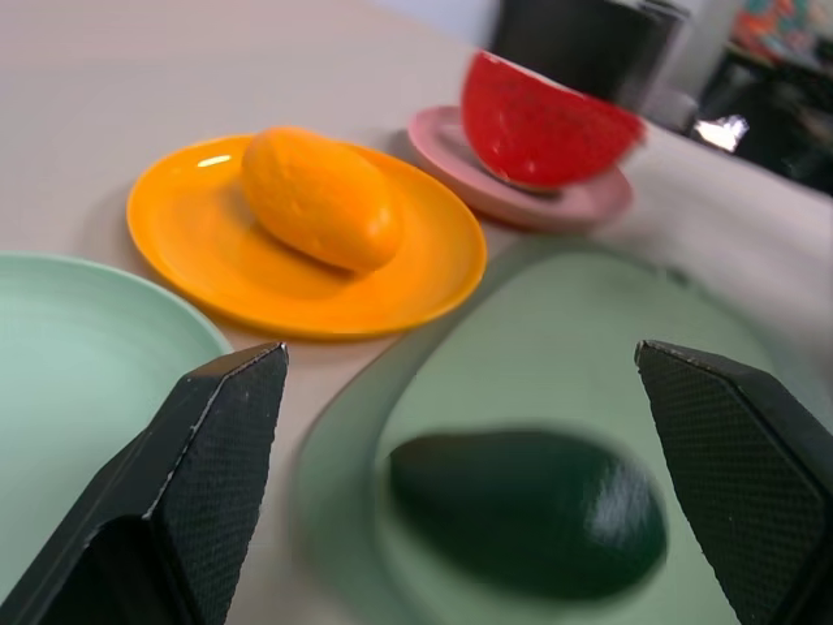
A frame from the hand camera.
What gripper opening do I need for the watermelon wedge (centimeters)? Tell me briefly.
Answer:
It measures about 7.6 cm.
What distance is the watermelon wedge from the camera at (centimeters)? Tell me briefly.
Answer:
Somewhere near 38.3 cm.
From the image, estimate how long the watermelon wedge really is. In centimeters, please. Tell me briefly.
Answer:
Around 12.9 cm, longest side.
